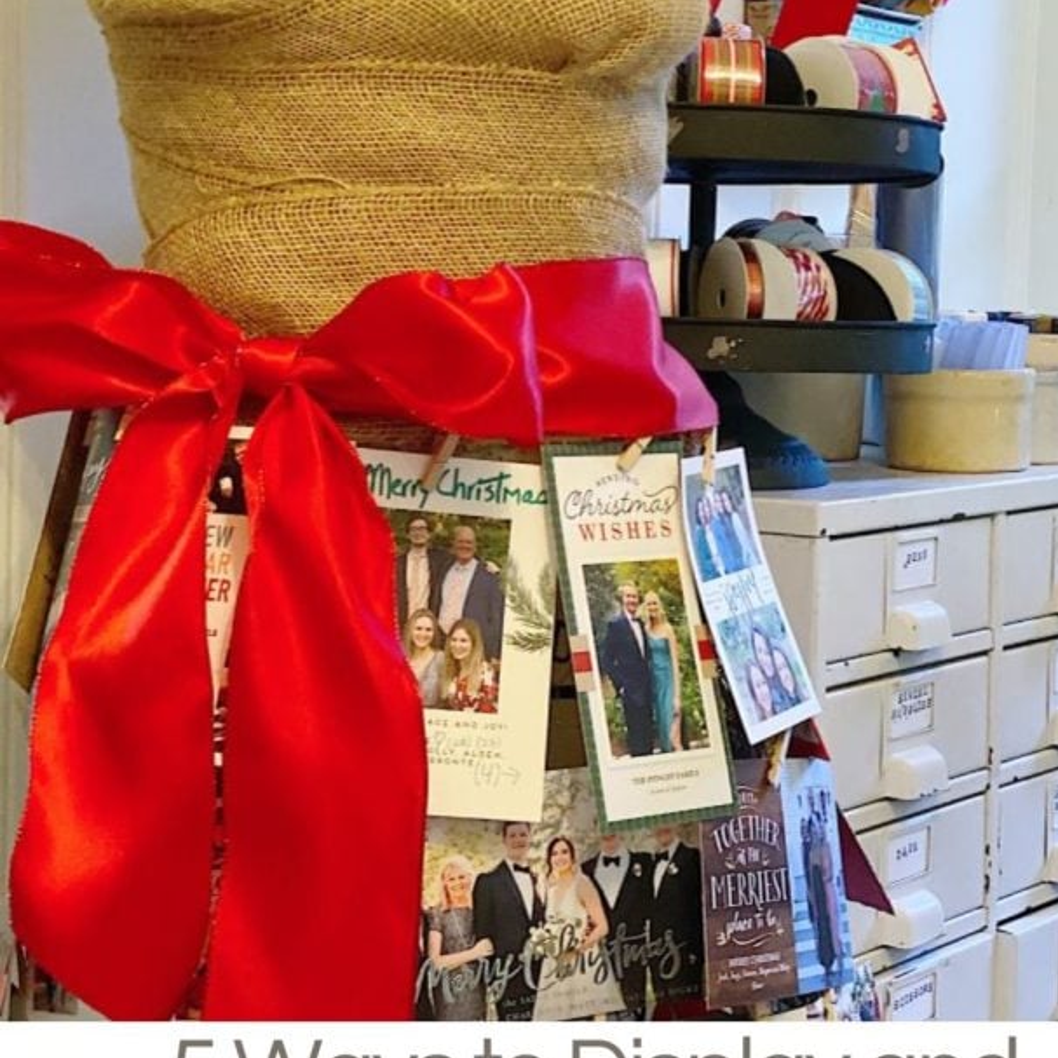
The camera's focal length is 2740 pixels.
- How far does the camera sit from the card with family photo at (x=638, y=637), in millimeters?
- 1225mm
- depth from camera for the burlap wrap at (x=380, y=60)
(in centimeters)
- 120.5cm
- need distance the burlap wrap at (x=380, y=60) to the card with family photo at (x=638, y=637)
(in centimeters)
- 28.1cm
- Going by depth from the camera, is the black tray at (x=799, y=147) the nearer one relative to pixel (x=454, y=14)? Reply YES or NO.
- NO
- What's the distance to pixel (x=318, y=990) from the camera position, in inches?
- 45.8in
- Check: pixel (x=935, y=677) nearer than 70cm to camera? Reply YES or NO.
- NO
